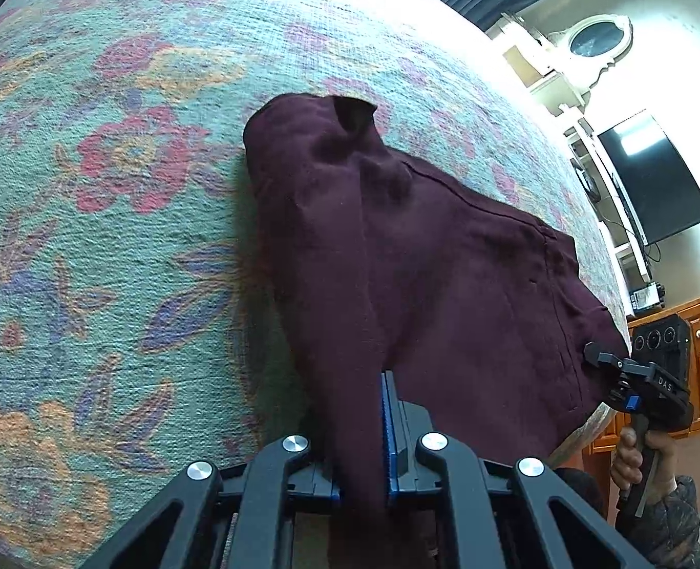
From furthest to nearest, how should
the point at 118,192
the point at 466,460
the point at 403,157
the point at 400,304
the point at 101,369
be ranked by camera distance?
the point at 403,157
the point at 400,304
the point at 118,192
the point at 101,369
the point at 466,460

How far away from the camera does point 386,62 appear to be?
0.29 m

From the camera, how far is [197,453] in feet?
0.31

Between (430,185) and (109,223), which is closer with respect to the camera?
(109,223)

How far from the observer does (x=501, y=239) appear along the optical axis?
0.745ft

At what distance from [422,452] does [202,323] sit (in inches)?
3.67

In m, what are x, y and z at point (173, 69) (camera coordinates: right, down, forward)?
(-0.118, -0.144, 0.147)

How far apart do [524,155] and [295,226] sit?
19.41 inches

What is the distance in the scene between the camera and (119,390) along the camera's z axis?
8.7 cm

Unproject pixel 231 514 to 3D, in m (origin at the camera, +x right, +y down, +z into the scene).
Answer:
(-0.030, 0.056, 0.058)

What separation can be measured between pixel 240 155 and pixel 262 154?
2.9cm

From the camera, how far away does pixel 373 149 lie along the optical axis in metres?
0.18

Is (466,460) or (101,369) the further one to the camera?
(101,369)

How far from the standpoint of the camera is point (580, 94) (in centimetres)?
155.5

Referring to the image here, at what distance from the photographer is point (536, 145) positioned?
1.750 ft

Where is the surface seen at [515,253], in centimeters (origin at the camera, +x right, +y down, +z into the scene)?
(13.6, -2.7, 23.3)

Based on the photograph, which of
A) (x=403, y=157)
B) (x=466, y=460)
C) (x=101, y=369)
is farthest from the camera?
(x=403, y=157)

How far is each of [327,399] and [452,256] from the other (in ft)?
0.44

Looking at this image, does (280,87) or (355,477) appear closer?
(355,477)

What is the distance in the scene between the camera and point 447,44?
19.75 inches

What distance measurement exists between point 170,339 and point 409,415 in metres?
0.09

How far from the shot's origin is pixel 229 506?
0.06m
